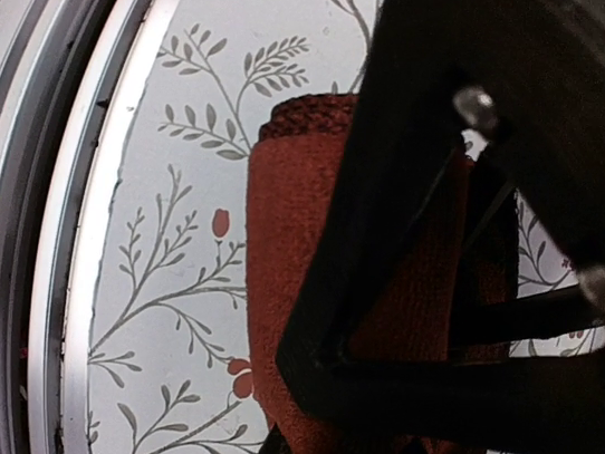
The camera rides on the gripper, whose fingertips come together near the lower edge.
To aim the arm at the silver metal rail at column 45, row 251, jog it 112 mm to the left and 33 mm up.
